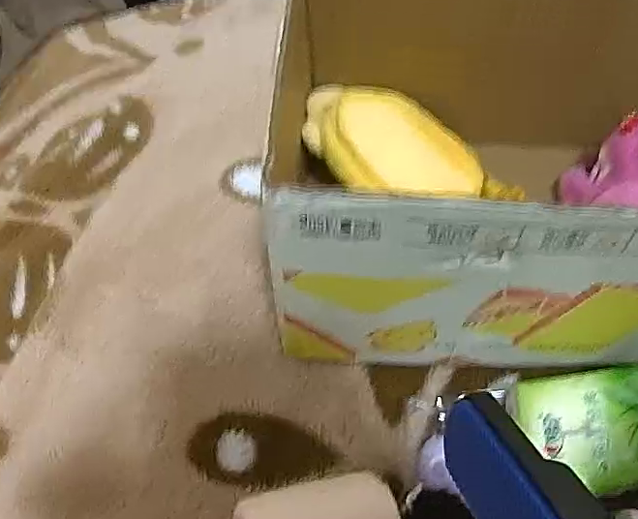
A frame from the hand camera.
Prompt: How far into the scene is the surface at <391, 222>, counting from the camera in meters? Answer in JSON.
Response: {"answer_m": 0.177}

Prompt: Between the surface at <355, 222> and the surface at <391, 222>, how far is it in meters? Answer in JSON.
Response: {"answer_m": 0.011}

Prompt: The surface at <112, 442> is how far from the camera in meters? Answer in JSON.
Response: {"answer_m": 0.246}

